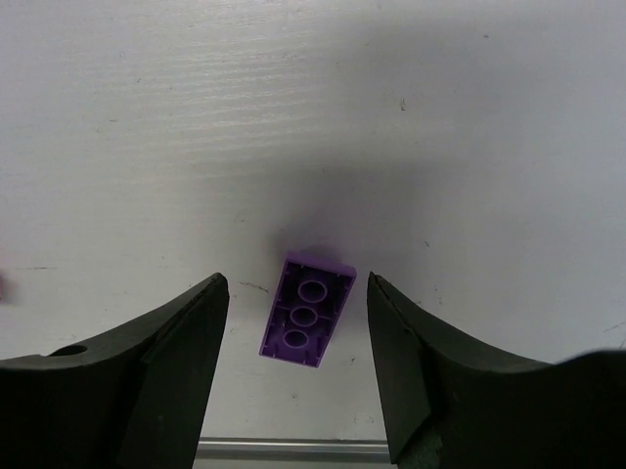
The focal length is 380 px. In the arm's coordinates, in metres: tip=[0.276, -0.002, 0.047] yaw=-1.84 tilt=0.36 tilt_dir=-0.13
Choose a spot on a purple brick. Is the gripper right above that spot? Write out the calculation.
Purple brick: at (314, 287)
Where the gripper would land: (300, 258)
Offset right in the picture ≈ 0.006 m
Offset up in the picture ≈ -0.018 m
Picture right, in the arm's axes = (cos(yaw), sin(yaw)) = (cos(-1.84), sin(-1.84)) = (-0.266, -0.964)
Picture up, in the arm's axes = (-sin(yaw), cos(yaw)) = (0.964, -0.266)
Move = offset right · picture right + offset up · picture up = 0.006 · (-0.266, -0.964) + (-0.018) · (0.964, -0.266) = (-0.019, -0.001) m
Goal = tip + move = (0.276, -0.002) + (-0.019, -0.001) = (0.257, -0.003) m
Length of the move = √((-0.019)² + (-0.001)²) = 0.019 m
Lined up (within 0.02 m)? 0.019 < 0.02, so yes
